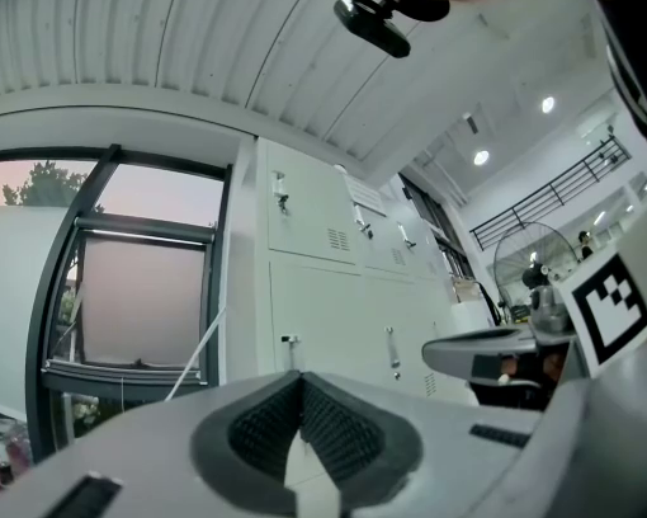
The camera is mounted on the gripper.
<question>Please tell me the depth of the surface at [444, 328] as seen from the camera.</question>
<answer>69.1 cm</answer>
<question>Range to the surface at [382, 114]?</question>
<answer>147.2 cm</answer>
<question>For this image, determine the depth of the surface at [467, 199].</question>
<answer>508.4 cm</answer>
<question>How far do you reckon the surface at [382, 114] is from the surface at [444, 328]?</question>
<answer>172.3 cm</answer>
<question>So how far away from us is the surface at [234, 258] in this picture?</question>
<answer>58.9 cm</answer>
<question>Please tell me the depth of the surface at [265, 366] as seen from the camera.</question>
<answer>27.5 cm</answer>
